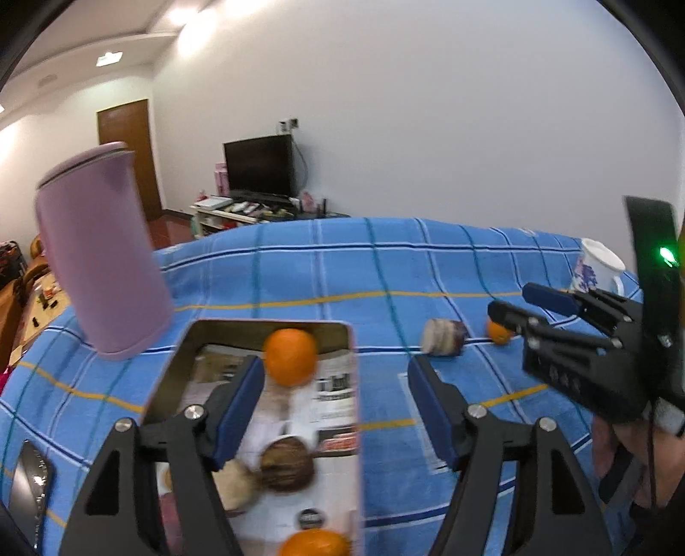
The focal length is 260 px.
The distance between the camera and the point at x=345, y=398 comes out to 19.5cm.
The distance of the point at x=141, y=362 from the point at x=197, y=165 is about 291.9cm.
Of the point at x=382, y=133 and the point at x=383, y=347, the more distant from the viewpoint is the point at x=382, y=133.
Measured from the camera, the point at x=141, y=362 is 22.3cm away.
As the crow flies, the point at x=174, y=344 to the point at x=383, y=347 is 22.7cm.
The distance separating the point at x=345, y=398 and the point at x=420, y=265 is roughly 21.6cm.
The photo places the point at x=197, y=165 at a depth of 236.2cm.
The estimated depth of the point at x=174, y=344 from the camera is 24.7cm.
